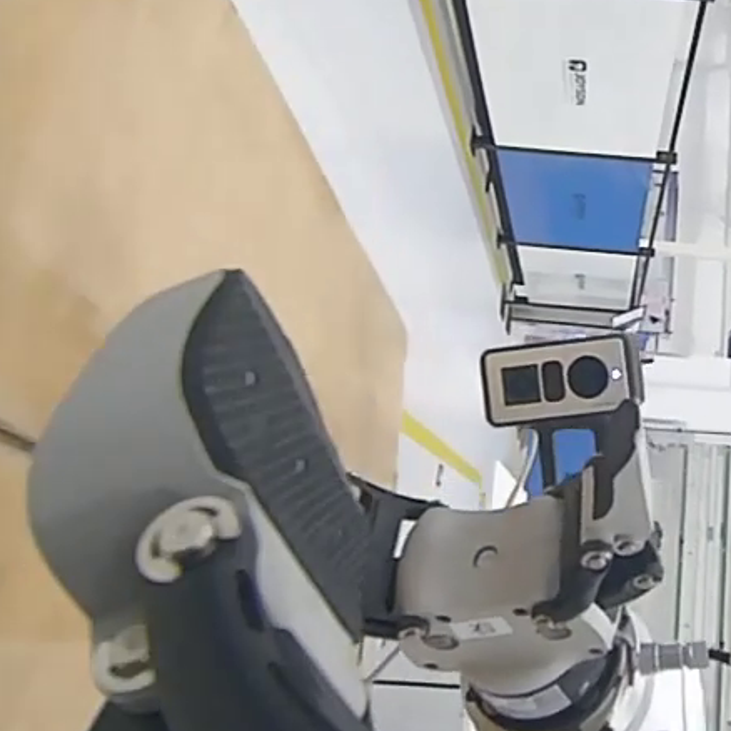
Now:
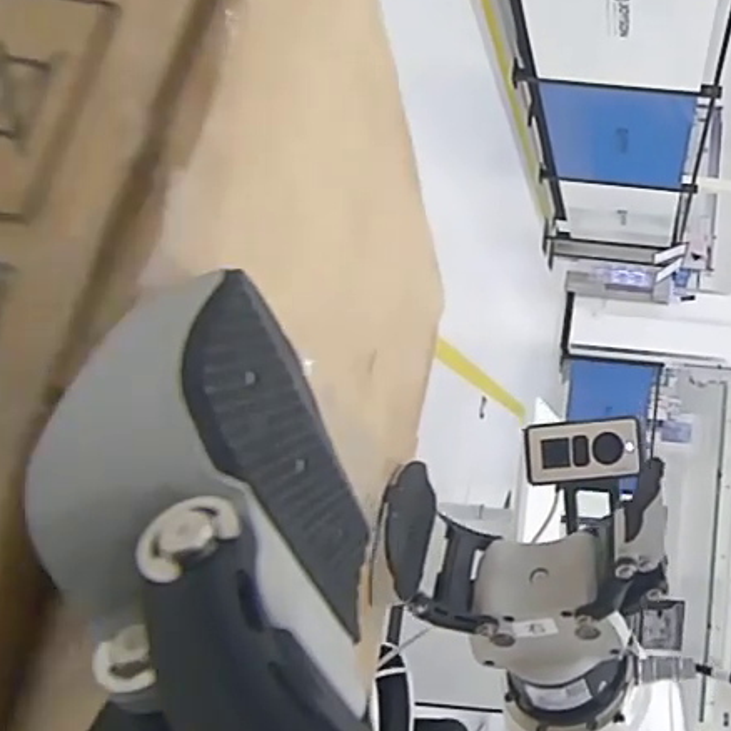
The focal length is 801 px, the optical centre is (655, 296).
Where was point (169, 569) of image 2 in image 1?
on the gripper
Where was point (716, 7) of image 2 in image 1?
[670, 76]
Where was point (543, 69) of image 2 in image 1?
[500, 136]
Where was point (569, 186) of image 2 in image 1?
[527, 250]
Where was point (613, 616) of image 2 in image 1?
moved
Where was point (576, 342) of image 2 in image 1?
hidden
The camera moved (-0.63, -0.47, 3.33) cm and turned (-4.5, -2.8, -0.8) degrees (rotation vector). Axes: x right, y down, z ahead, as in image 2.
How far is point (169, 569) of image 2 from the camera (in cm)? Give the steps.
In image 1: it moves with the camera, so can't triangulate
Estimated depth ≈ 7.6 cm
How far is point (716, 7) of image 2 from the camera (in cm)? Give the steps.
In image 1: (670, 76)
Lens distortion: small
Corrected for the turn = (670, 76) rotated by (4.5, 2.8, 0.8) degrees = (714, 7)
Shift in x = 714 − 716 = -2 px, too small to triangulate
Estimated depth ≈ 352.7 cm
